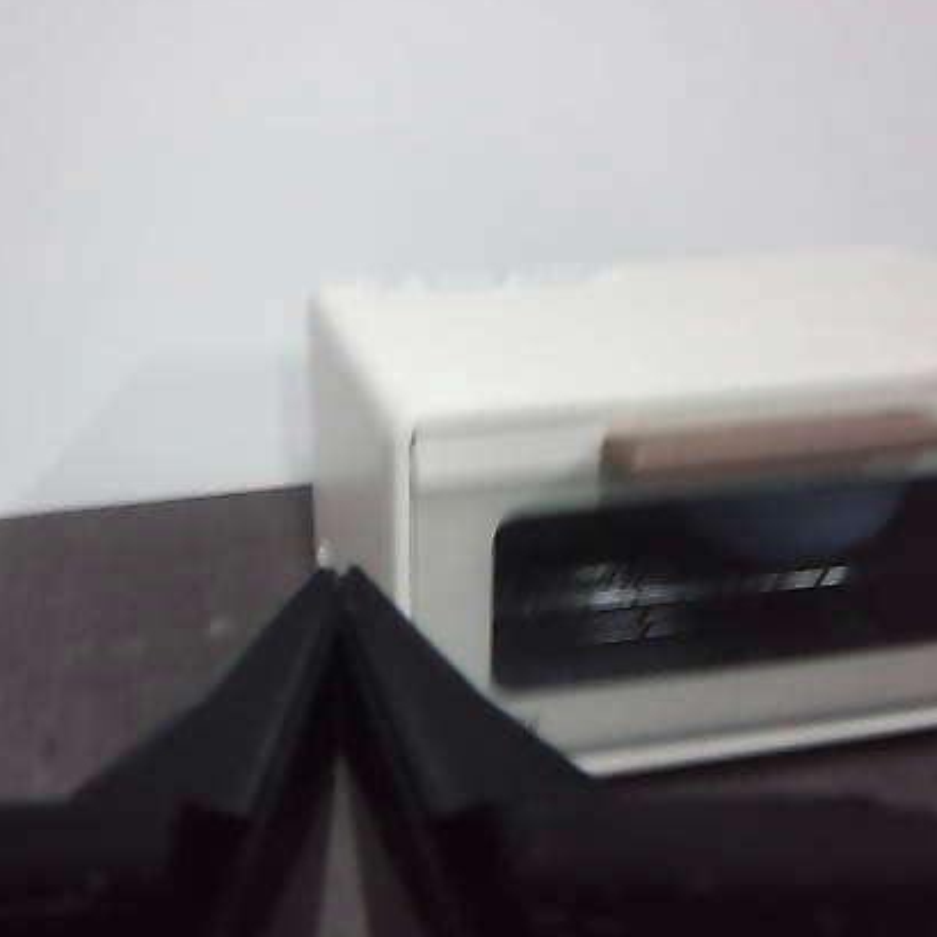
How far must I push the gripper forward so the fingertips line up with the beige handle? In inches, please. About 9.8 inches.
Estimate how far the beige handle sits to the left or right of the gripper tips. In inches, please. Right 7.4 inches.
